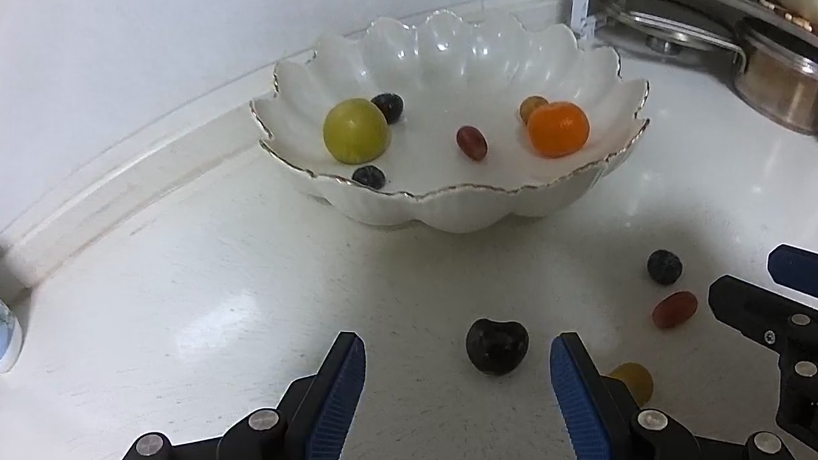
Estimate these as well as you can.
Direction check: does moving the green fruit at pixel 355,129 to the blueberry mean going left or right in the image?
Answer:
right
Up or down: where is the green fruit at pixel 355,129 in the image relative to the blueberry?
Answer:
up
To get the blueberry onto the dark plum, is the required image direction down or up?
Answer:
down
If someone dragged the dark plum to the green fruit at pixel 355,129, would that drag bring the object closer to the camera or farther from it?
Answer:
farther
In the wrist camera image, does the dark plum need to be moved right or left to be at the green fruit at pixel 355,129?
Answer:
left
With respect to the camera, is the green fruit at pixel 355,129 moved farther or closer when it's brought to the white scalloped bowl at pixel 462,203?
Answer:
closer
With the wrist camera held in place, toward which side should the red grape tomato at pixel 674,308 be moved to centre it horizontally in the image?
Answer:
left
